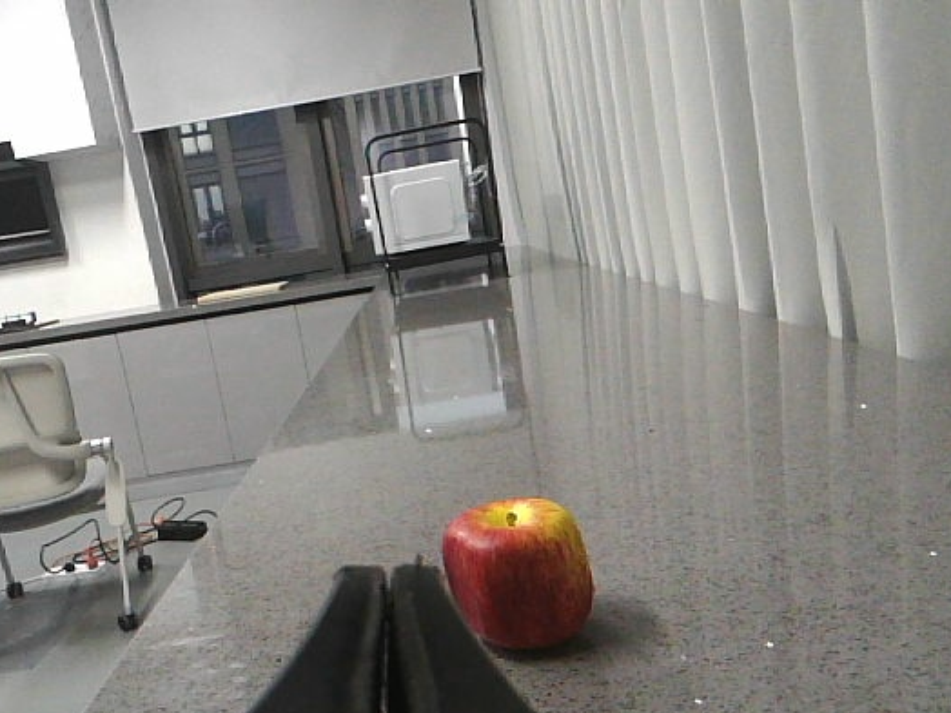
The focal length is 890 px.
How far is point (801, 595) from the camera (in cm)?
43.5
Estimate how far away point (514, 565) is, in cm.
40.8
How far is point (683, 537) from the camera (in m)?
0.530
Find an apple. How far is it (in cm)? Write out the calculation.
Pixel: (518, 572)
Edge pixels: (502, 499), (535, 648)
Span in the image = √((535 - 502)² + (648 - 499)²) = 153 px
Actual span ≈ 7.3 cm
Distance from the camera = focal length × actual span / span in the image = 890 × 7.3 / 153 = 42.5 cm
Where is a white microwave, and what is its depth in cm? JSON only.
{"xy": [418, 204], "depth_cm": 269.5}
